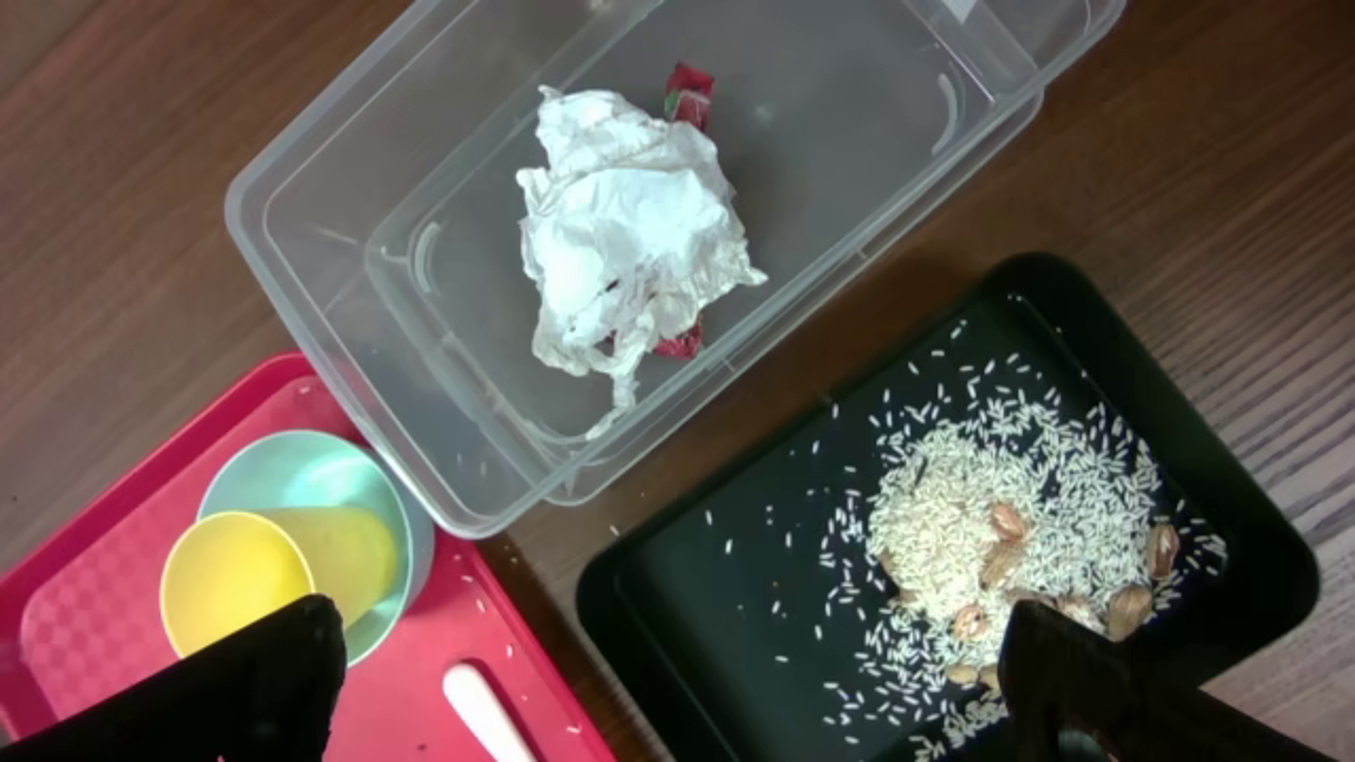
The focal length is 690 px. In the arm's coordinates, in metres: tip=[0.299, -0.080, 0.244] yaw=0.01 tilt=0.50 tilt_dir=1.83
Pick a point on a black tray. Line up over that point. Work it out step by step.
Black tray: pixel (689, 636)
Going straight down, the gripper lands at: (741, 474)
Error right in the picture ~ -0.027 m
Error up in the picture ~ -0.083 m
Picture right, in the arm's axes = (cos(yaw), sin(yaw)) = (cos(0.01), sin(0.01)) = (1.000, 0.010)
Picture up, in the arm's axes = (-sin(yaw), cos(yaw)) = (-0.010, 1.000)
Move = error right * picture right + error up * picture up = -0.027 * (1.000, 0.010) + (-0.083) * (-0.010, 1.000) = (-0.026, -0.083) m
New position = tip + move = (0.299, -0.080) + (-0.026, -0.083) = (0.273, -0.163) m
Length of the move = sqrt((-0.026)**2 + (-0.083)**2) = 0.087 m
Lined up before the move (within 0.02 m)? 0.087 >= 0.02, so no
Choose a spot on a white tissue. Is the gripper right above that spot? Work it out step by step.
White tissue: pixel (631, 229)
Going straight down, the gripper lands at: (741, 474)
Error right in the picture ~ -0.048 m
Error up in the picture ~ 0.113 m
Picture right, in the arm's axes = (cos(yaw), sin(yaw)) = (cos(0.01), sin(0.01)) = (1.000, 0.010)
Picture up, in the arm's axes = (-sin(yaw), cos(yaw)) = (-0.010, 1.000)
Move = error right * picture right + error up * picture up = -0.048 * (1.000, 0.010) + 0.113 * (-0.010, 1.000) = (-0.049, 0.113) m
New position = tip + move = (0.299, -0.080) + (-0.049, 0.113) = (0.250, 0.033) m
Length of the move = sqrt((-0.049)**2 + 0.113**2) = 0.123 m
Lined up (within 0.02 m)? 0.123 >= 0.02, so no
